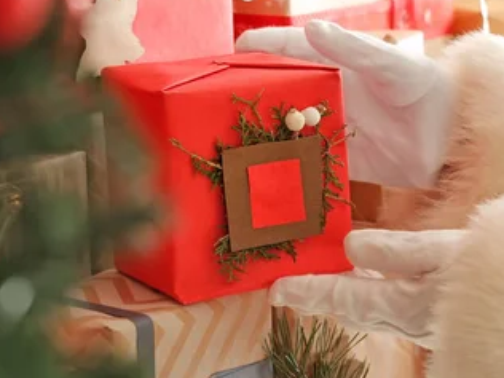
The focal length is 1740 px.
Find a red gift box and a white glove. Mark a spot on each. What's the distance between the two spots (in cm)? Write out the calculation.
Red gift box: at (254, 185), depth ≈ 130.5 cm
White glove: at (377, 99), depth ≈ 139.5 cm
Gap in the image plane ≈ 11.6 cm
Depth gap = 139.5 − 130.5 = 9.0 cm
Distance = √(gap in the image plane² + depth gap²) = √(11.6² + 9.0²) = 14.7 cm
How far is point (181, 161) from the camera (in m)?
1.270
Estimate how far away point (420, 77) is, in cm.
136.1
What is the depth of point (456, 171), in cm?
136.8
